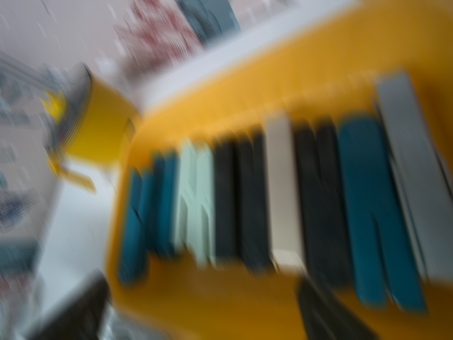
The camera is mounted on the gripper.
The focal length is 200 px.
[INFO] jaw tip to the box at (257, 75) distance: 8 inches.
